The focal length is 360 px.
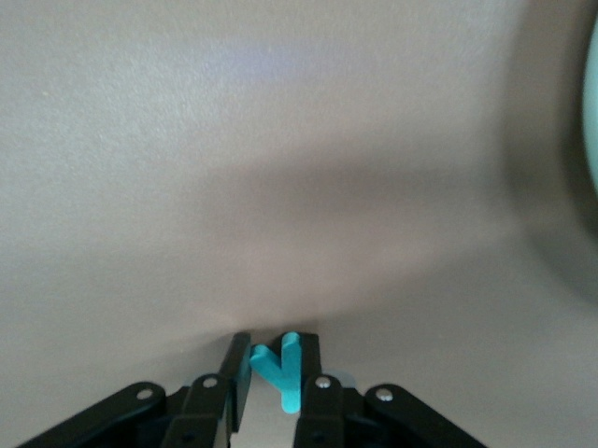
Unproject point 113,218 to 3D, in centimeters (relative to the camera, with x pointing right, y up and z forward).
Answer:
(-7.7, 0.3, 14.8)

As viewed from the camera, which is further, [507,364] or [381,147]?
[507,364]

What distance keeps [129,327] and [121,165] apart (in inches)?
2.77

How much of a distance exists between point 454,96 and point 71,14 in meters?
0.147

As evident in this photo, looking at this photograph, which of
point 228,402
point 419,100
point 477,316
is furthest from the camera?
point 477,316

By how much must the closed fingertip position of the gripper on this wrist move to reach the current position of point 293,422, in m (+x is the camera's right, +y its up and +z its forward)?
(0.007, -0.034, 0.007)

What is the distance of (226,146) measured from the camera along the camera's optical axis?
14.3 centimetres

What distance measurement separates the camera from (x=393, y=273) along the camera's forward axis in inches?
6.12

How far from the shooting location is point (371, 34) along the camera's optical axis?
5.32 inches

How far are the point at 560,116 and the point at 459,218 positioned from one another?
55 millimetres

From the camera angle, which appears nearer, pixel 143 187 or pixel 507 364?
pixel 143 187

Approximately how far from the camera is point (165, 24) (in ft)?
0.436

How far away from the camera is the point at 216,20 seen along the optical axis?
0.133 m

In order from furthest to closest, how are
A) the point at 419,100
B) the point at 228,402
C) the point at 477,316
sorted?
the point at 477,316
the point at 419,100
the point at 228,402

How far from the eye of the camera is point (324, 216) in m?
0.150

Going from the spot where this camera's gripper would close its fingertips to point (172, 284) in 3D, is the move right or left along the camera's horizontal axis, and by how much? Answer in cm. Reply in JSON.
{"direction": "left", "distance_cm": 4.4}

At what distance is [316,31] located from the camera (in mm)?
134

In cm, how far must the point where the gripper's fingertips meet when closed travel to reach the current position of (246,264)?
4.6

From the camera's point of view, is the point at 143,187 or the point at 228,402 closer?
the point at 228,402

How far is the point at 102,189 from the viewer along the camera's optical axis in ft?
0.476

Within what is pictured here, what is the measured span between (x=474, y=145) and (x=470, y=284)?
60 millimetres

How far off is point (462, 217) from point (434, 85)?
5.5cm

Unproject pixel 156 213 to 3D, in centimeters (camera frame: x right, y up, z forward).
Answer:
(-5.9, 0.5, 14.8)

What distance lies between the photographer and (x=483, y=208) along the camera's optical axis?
0.492ft

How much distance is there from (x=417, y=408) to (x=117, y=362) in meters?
0.131

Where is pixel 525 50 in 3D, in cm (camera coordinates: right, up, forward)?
(8.6, 6.7, 13.7)

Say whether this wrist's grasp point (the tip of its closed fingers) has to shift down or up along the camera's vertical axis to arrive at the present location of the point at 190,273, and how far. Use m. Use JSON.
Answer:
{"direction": "up", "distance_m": 0.040}
